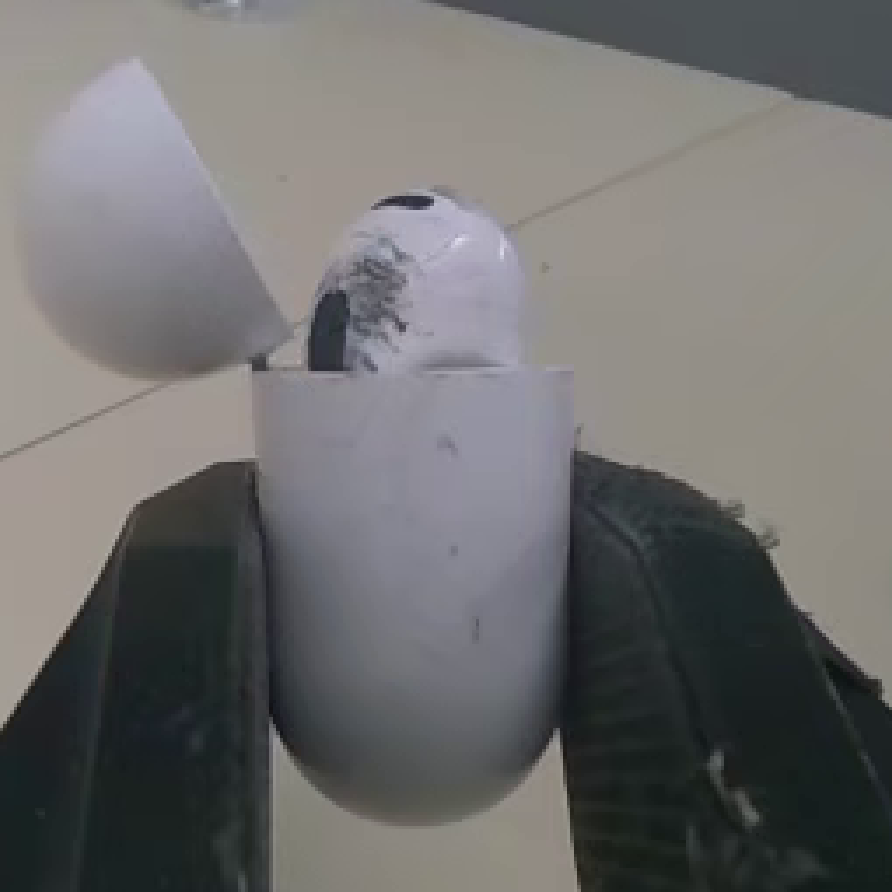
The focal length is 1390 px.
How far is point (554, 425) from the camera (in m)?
0.083
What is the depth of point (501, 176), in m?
0.497
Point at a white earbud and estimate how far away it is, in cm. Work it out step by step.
Pixel: (421, 288)
Edges: (323, 281), (522, 281)
Size in the image = 522 - 323 = 199 px
Real size ≈ 1.2 cm
Depth = focal length · real size / size in the image = 1390 · 1.2 / 199 = 8.4 cm
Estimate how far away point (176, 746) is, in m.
0.066
